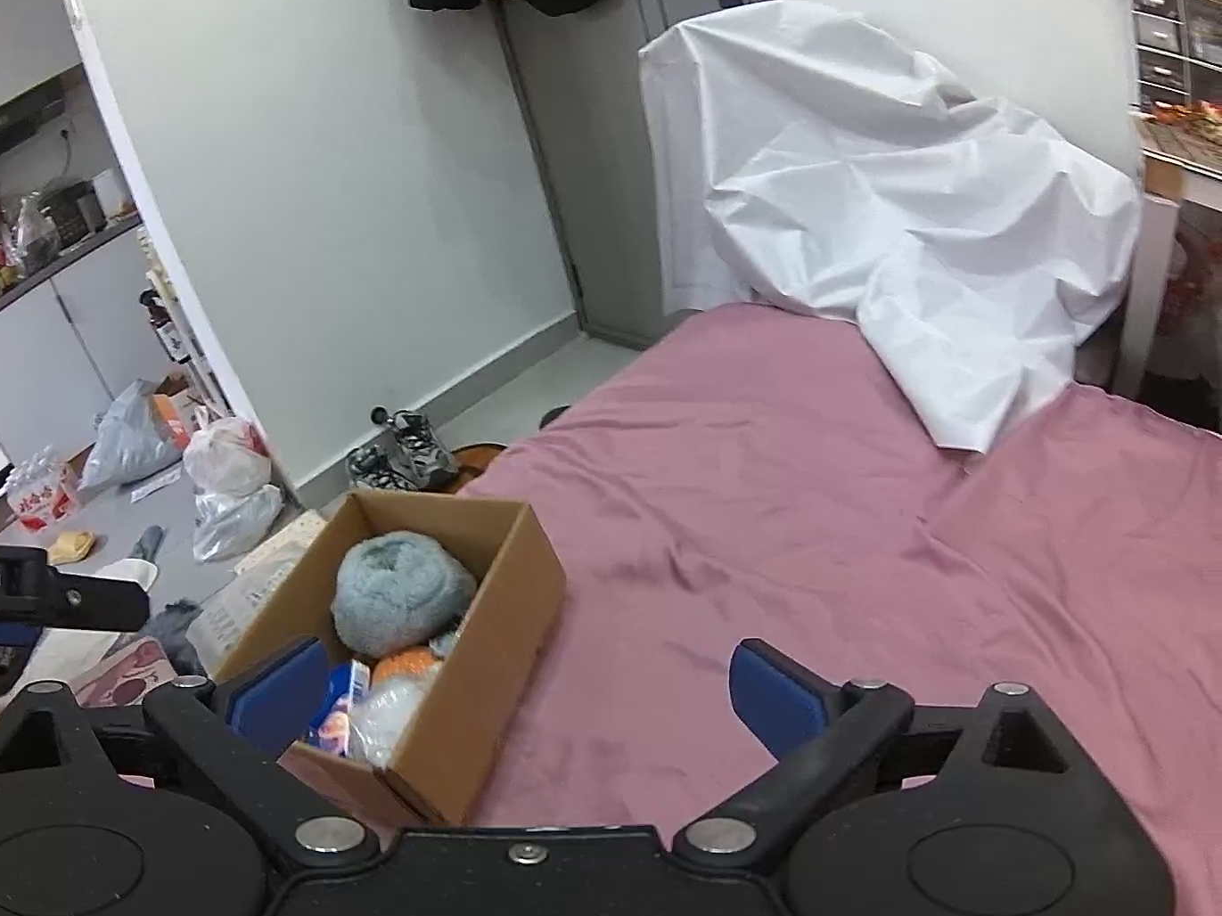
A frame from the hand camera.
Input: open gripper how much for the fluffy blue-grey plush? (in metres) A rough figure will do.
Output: 0.09
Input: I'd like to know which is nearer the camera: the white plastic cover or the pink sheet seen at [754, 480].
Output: pink sheet
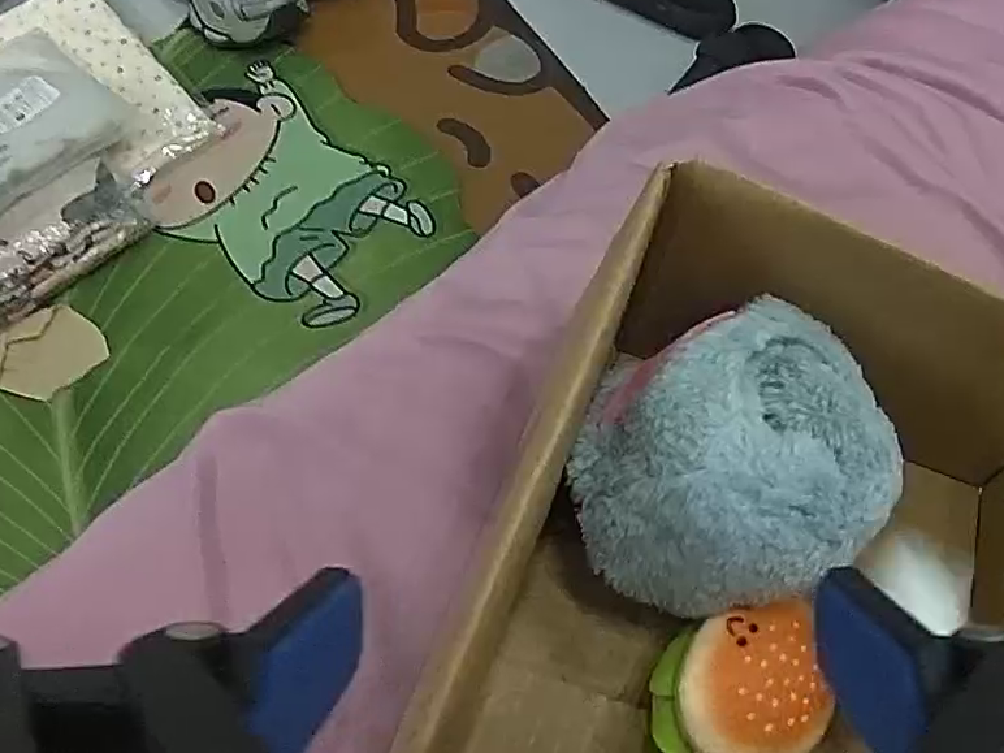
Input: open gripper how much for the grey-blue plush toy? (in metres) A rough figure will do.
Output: 0.09
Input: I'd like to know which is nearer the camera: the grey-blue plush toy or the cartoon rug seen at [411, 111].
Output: grey-blue plush toy
